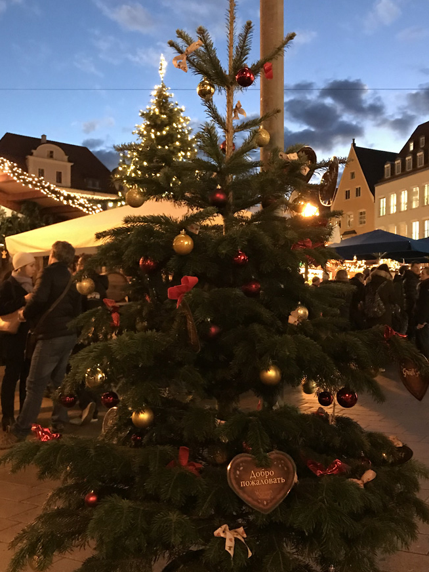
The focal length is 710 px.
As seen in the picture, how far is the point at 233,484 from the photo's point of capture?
263 cm

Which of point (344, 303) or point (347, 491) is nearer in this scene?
point (347, 491)

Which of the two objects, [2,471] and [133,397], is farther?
[2,471]

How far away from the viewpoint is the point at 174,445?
299cm

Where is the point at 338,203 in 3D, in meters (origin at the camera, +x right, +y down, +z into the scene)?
(11.28, -7.50, 65.35)

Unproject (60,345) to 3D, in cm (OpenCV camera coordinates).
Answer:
(-153, 59, 710)

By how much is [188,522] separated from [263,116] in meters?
1.85

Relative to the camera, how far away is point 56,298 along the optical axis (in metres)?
7.12

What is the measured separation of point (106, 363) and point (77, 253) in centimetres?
823

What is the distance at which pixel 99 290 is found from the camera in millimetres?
8198

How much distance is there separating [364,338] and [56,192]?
10214 mm

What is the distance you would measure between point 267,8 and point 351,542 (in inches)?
142

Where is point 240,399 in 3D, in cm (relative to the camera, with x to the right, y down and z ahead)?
(12, 53, 328)

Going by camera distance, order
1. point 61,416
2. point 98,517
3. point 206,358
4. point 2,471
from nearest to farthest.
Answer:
point 98,517 → point 206,358 → point 2,471 → point 61,416

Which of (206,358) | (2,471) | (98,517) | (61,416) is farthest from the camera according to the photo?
(61,416)

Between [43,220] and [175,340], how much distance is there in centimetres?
1068

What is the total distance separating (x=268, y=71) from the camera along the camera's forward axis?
3422 millimetres

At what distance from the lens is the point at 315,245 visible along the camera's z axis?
128 inches

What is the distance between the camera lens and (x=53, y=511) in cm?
285

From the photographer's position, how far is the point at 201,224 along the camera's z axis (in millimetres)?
3152

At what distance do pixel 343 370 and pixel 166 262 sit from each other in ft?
2.85

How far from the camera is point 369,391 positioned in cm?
296
